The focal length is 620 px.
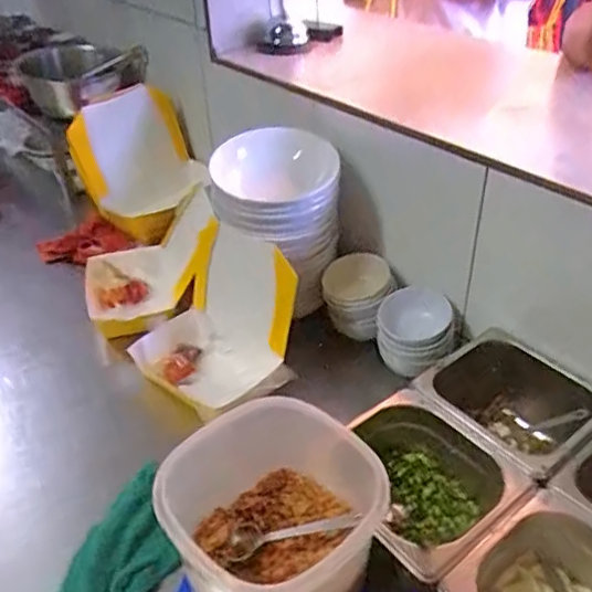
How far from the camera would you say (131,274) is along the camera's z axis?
1.099 meters

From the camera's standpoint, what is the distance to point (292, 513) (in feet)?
1.937

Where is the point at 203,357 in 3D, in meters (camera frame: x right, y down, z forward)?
(-0.133, 0.088, 0.894)

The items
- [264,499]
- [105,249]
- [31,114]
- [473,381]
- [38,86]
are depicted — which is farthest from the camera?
[31,114]

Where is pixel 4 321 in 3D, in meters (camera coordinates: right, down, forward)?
(-0.666, 0.059, 1.420)

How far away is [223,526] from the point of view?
576 mm

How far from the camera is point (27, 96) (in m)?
1.368

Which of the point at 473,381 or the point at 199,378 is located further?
the point at 199,378

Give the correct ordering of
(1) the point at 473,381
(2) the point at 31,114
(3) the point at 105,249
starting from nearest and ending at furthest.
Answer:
(1) the point at 473,381
(3) the point at 105,249
(2) the point at 31,114

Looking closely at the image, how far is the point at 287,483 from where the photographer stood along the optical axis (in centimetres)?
59.9

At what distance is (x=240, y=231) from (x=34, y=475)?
0.531 metres

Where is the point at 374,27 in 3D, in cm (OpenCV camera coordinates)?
(14.3, -48.9, 112.8)

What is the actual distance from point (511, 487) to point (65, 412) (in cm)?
64.0

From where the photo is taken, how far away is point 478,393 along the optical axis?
2.446ft

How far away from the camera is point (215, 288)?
34.34 inches

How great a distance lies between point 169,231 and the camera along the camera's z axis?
3.461 feet

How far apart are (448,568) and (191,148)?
2.917ft

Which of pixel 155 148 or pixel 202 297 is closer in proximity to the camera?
pixel 202 297

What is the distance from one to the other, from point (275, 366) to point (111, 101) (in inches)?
26.23

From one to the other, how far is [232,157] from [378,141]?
7.98 inches

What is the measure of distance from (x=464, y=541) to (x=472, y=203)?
0.426 m

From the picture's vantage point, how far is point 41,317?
1.120 m

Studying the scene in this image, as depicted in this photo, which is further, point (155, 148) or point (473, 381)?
point (155, 148)
